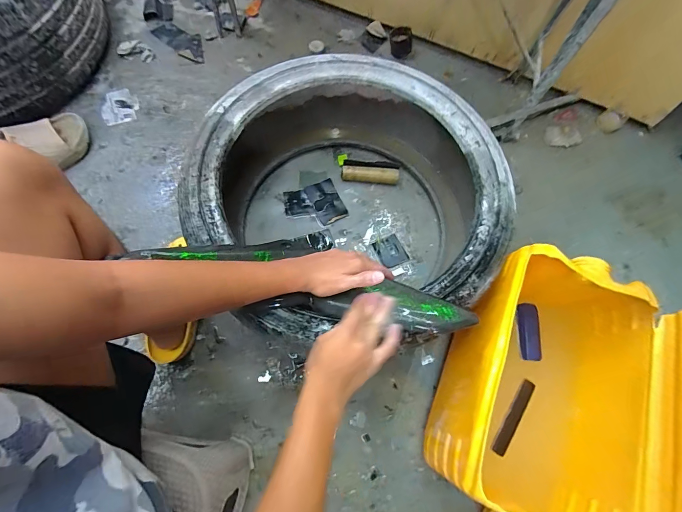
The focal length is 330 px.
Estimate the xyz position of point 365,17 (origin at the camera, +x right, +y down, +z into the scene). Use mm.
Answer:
(75, -736, 1017)

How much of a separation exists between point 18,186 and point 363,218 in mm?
611

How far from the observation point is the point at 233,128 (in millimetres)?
594

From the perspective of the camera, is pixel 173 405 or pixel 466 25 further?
pixel 466 25

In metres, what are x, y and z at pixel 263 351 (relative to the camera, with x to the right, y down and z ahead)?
(-0.160, 0.197, 0.679)

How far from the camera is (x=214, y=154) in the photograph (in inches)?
22.76

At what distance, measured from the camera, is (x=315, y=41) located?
0.989 metres

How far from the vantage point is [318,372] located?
15.55 inches

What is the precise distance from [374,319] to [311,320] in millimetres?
94

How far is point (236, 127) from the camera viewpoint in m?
0.599

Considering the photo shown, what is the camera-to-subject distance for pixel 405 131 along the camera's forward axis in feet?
2.752

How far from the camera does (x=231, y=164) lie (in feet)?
2.745

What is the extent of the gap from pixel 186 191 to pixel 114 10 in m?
0.830

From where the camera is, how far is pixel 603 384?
55.8cm

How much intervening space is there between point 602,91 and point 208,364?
123.3cm

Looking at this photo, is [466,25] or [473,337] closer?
[473,337]

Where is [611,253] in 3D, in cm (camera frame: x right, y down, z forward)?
(66.9, -0.5, 81.5)

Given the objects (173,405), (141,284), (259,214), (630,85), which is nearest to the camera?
(141,284)

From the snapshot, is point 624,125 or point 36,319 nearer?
point 36,319

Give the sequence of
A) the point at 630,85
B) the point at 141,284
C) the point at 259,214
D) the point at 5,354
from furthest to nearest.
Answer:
the point at 630,85 > the point at 259,214 > the point at 141,284 > the point at 5,354

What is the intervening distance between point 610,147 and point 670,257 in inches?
12.99

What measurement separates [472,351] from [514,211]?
0.831ft

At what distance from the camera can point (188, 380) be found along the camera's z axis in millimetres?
654
